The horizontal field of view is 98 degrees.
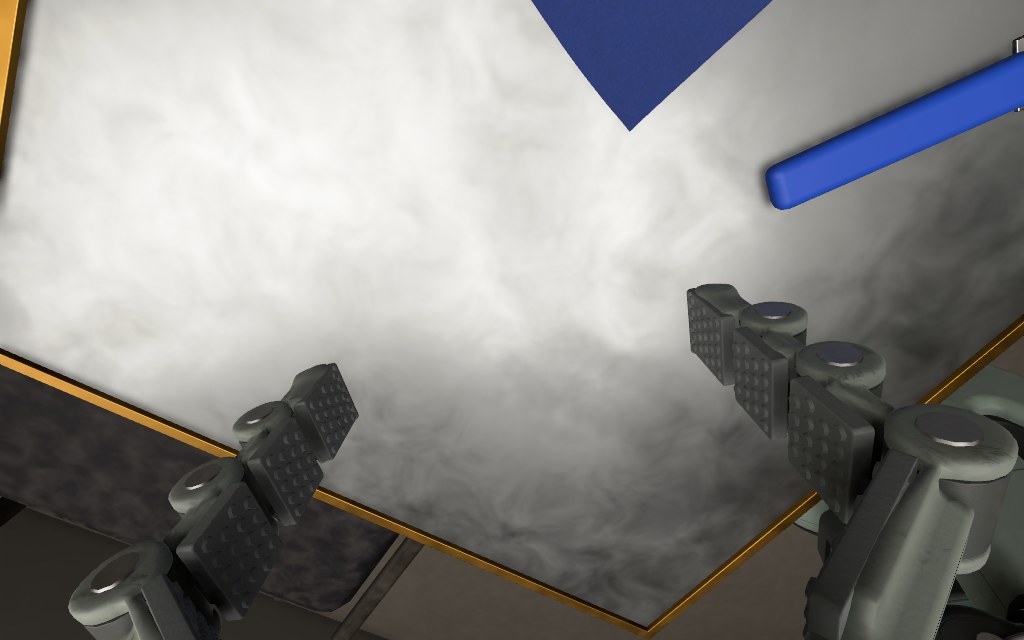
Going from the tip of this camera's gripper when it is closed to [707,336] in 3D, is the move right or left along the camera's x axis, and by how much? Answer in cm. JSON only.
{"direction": "right", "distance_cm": 5.6}

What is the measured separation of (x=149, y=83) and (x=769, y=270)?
0.47m

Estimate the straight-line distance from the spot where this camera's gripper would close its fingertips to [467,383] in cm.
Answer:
25.2

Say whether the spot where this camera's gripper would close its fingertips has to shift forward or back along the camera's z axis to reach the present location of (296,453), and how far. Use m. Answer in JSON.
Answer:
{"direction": "back", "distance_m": 0.030}

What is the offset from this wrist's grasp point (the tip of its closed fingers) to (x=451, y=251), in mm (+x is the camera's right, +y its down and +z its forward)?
(-47, -65, 195)

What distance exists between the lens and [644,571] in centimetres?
49.4

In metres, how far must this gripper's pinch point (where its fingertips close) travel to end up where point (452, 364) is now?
0.24

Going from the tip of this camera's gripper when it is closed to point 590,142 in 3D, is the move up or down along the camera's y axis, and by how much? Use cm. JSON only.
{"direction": "up", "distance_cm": 13.7}

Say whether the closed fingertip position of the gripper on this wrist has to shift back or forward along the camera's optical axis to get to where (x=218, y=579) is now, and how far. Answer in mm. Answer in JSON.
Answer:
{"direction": "back", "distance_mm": 60}

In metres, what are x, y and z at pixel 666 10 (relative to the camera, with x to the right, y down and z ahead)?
(0.097, -0.195, 0.280)

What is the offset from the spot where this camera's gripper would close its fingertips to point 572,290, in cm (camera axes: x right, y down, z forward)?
(4.9, -3.6, 20.9)

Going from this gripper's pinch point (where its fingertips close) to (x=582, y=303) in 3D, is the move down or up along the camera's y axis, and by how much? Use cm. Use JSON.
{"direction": "up", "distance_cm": 2.5}

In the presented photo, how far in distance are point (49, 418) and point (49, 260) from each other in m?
0.65

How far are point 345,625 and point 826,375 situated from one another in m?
1.19

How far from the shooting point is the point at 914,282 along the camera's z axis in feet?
1.17

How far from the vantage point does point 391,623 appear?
1765 millimetres

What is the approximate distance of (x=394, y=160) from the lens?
31.7 centimetres

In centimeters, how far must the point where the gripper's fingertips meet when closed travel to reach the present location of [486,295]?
21.4

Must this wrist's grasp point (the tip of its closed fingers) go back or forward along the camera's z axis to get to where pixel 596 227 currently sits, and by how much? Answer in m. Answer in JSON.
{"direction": "forward", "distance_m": 0.188}

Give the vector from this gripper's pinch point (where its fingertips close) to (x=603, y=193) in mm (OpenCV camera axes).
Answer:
(67, -105, 178)
